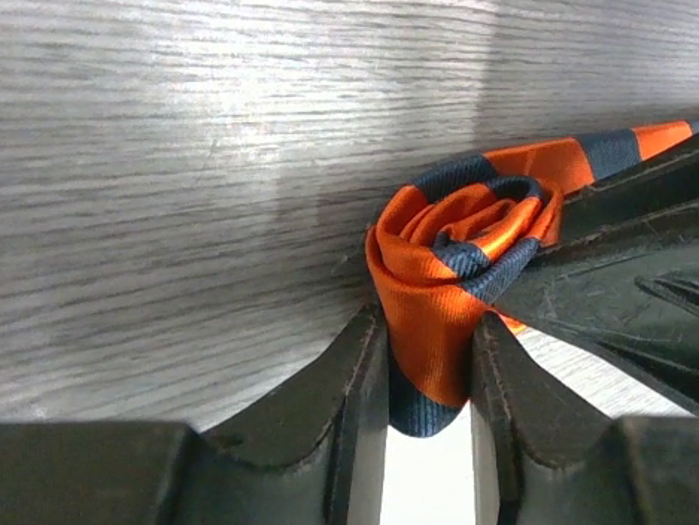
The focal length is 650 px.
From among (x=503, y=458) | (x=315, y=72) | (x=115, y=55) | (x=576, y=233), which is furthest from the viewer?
(x=576, y=233)

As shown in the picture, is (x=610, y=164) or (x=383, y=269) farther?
(x=610, y=164)

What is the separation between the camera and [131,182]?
0.369ft

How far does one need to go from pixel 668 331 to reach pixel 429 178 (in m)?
0.063

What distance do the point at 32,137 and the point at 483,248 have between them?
0.262 ft

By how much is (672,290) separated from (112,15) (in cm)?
11.5

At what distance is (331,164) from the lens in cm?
13.5

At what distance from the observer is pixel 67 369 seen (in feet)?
0.394

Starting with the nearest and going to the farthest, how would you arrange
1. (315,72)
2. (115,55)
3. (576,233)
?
1. (115,55)
2. (315,72)
3. (576,233)

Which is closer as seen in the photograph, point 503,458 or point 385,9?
point 503,458

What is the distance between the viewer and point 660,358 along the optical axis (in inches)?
5.54

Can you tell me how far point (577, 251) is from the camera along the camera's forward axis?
133 mm

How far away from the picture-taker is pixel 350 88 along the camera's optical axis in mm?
130

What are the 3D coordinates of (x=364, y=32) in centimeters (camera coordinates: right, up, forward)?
(0.3, 4.5, 12.6)

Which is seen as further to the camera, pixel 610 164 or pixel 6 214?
pixel 610 164

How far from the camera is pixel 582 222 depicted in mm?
154

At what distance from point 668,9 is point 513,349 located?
0.136 m

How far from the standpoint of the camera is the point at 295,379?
0.326ft

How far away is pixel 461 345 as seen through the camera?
13.3cm

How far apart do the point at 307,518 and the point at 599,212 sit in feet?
0.375

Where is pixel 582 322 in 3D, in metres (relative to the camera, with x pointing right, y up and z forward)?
(0.053, -0.014, 0.143)

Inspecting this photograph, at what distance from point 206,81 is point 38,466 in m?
0.088

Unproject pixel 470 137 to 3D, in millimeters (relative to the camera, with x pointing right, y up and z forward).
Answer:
(30, 30, 154)
